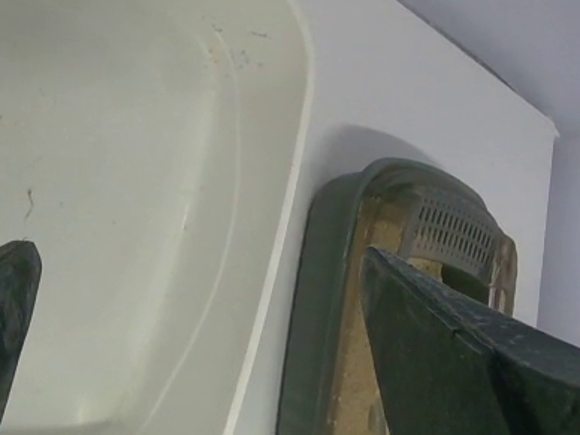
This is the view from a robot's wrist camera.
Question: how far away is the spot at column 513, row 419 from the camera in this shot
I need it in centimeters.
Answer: 8 centimeters

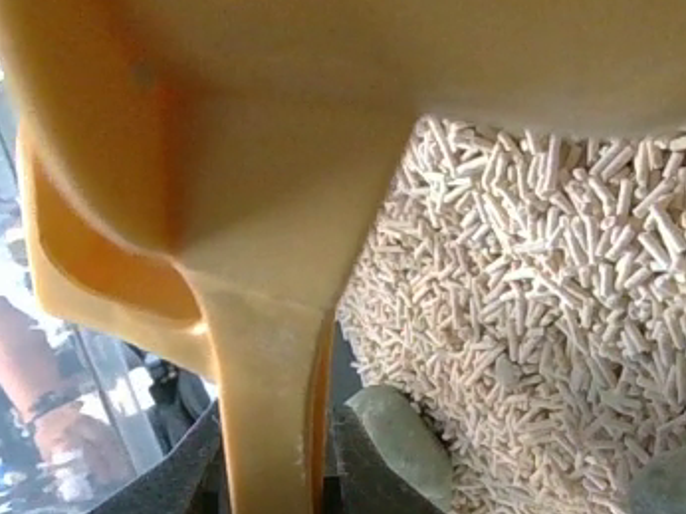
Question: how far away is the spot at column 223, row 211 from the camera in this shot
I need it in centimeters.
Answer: 7 centimeters

